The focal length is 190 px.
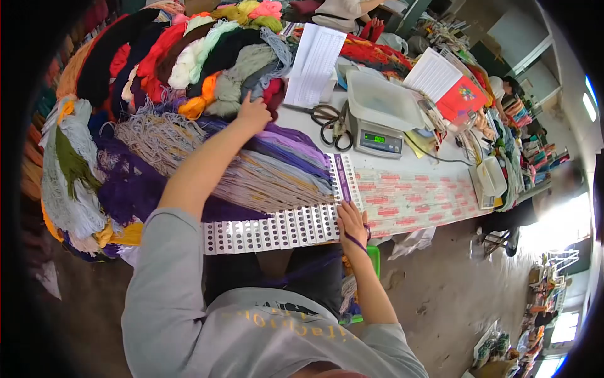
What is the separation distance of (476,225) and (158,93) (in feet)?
9.456

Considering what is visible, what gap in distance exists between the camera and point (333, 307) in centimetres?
50.7

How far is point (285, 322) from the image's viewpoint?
0.275m

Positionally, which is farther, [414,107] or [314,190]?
[414,107]

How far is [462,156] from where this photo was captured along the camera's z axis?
2.734 ft

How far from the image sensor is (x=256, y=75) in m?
0.432

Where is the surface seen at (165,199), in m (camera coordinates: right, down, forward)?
(-0.225, 0.004, 0.224)

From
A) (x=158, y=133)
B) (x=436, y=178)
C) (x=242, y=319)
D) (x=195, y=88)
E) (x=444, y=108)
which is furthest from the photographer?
(x=444, y=108)

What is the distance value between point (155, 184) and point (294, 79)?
49.0 centimetres

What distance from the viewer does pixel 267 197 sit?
0.455m

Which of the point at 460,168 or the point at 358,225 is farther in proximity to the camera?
the point at 460,168

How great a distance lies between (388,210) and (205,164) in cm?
51.0

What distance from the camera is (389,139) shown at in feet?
1.990

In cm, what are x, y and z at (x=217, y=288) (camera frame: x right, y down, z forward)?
(-28.6, 26.6, 46.4)

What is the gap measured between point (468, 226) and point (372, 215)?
2.019 m

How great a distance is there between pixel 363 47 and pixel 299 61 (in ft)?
2.010

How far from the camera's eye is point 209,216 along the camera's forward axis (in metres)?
0.417

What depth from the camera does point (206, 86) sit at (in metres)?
0.374

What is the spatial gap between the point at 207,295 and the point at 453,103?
1334 millimetres

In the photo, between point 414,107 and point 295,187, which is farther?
point 414,107

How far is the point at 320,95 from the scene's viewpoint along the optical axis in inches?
23.21

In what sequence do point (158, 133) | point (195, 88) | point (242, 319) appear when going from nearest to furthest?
point (242, 319) < point (158, 133) < point (195, 88)

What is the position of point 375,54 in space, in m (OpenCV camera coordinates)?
(0.337, -0.800, 0.829)
